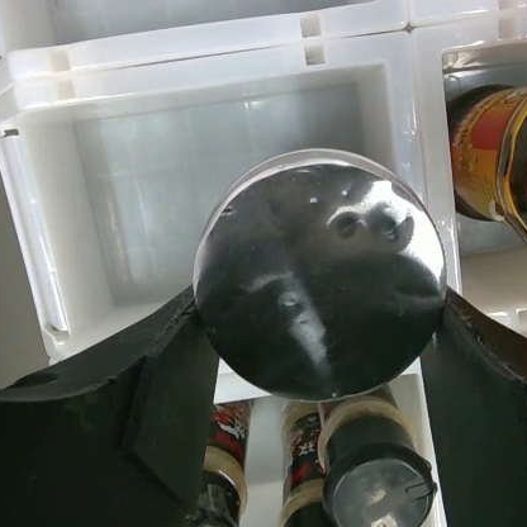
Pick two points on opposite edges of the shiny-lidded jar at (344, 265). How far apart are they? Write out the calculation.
Real size ≈ 5.5 cm
Edge pixels: (202, 319), (436, 231)
Size in the image = √((436 - 202)² + (319 - 231)²) = 250 px
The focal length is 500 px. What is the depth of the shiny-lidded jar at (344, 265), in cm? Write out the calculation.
Depth = focal length · real size / size in the image = 500 · 5.5 / 250 = 11.0 cm
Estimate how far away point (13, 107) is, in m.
0.18
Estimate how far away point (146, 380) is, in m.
0.08
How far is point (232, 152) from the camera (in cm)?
25.5
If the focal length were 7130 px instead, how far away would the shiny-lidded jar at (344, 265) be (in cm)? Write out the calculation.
Depth = focal length · real size / size in the image = 7130 · 5.5 / 250 = 156.9 cm
